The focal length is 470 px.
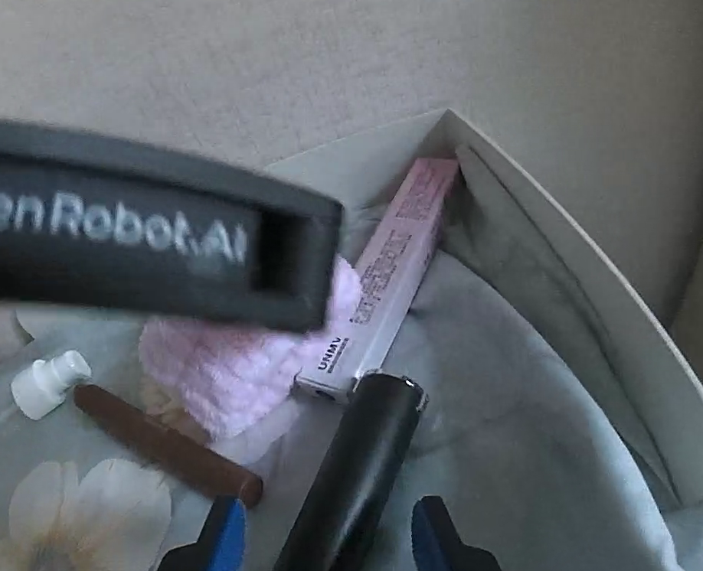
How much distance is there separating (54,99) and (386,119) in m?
0.15

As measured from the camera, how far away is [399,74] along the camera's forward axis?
207 mm

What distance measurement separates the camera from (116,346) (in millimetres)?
229

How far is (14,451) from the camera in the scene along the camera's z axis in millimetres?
196

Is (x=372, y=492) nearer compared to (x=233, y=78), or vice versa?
(x=372, y=492)

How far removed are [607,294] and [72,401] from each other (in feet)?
0.81

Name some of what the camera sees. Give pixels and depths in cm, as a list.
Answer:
- black cylindrical tube (354, 488): 11.8 cm

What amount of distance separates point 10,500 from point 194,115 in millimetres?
211

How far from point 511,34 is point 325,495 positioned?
0.22 metres

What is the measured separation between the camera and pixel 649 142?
251 mm

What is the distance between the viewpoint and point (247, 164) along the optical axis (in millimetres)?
218

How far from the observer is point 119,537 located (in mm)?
151

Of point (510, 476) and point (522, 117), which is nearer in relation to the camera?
point (510, 476)

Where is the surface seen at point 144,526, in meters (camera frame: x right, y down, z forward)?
(-0.081, 0.091, 0.153)

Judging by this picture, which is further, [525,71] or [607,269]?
[525,71]

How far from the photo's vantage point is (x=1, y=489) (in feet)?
0.59

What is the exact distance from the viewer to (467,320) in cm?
17.1

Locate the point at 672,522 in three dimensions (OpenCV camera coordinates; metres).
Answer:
(0.095, 0.061, 0.099)
